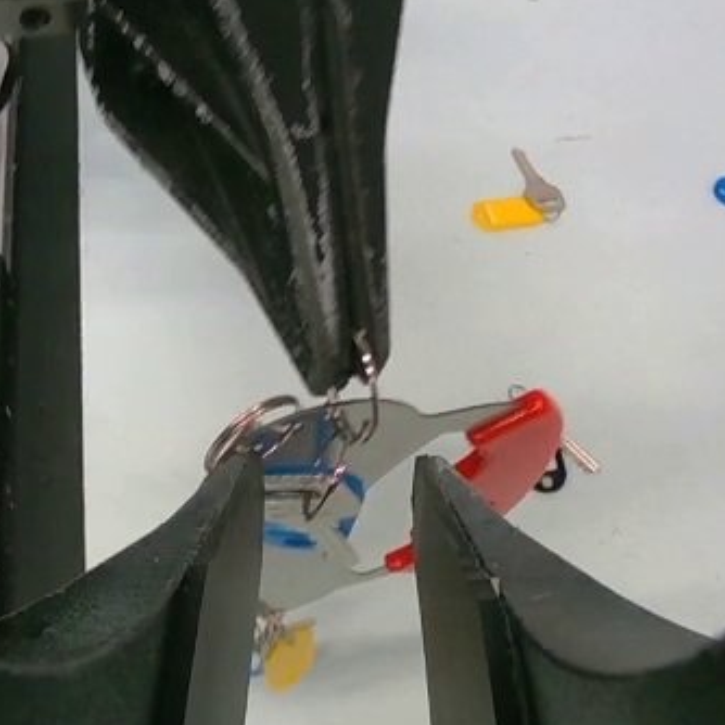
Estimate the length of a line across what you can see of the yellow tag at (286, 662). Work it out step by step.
Real size ~ 2.8 cm
Opposite edges: (267, 681), (314, 635)
Size in the image = sqrt((314 - 267)**2 + (681 - 635)**2) = 66 px
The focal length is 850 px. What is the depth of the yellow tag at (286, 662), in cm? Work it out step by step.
Depth = focal length * real size / size in the image = 850 * 2.8 / 66 = 36.1 cm
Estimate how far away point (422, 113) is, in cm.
54.8
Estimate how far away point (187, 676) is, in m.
0.078
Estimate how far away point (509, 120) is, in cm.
55.3
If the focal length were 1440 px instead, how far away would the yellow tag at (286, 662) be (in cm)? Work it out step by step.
Depth = focal length * real size / size in the image = 1440 * 2.8 / 66 = 61.1 cm
